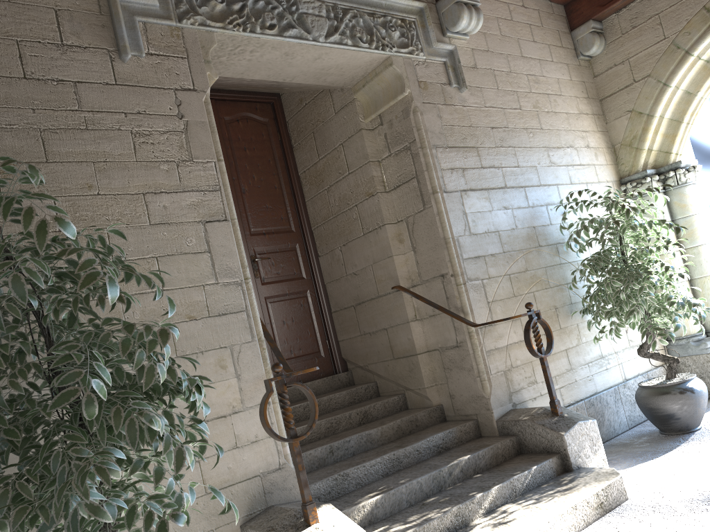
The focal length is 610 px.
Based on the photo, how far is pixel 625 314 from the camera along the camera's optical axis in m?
3.61

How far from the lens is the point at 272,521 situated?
2.34m

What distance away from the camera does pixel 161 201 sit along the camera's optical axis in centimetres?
253

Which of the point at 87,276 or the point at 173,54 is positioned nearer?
the point at 87,276

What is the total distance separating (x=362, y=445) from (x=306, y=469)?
0.36 metres

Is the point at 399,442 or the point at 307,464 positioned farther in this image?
the point at 399,442

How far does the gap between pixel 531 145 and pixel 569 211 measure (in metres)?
0.53

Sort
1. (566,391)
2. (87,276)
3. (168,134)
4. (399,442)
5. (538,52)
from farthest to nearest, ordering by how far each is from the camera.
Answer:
(538,52)
(566,391)
(399,442)
(168,134)
(87,276)

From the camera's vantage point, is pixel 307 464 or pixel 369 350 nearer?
pixel 307 464

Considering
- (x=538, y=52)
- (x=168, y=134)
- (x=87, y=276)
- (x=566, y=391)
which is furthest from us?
(x=538, y=52)

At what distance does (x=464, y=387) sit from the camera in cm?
354

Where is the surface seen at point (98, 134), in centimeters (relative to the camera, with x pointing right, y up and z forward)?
(-102, 64, 243)

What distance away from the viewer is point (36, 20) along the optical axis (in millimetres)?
2382

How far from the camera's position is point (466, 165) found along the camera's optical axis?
3706mm

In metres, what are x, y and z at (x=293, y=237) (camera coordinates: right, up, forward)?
(-0.43, 0.40, 4.31)

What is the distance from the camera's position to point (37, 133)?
2299 millimetres

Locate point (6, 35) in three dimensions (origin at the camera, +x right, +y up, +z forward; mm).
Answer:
(-1308, 973, 2306)

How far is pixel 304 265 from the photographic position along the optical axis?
170 inches

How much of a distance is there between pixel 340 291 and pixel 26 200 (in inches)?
90.2

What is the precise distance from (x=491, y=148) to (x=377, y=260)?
1.01 meters

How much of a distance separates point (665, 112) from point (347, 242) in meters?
2.56

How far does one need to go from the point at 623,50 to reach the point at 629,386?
2.49 m

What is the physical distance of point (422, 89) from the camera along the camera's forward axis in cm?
361
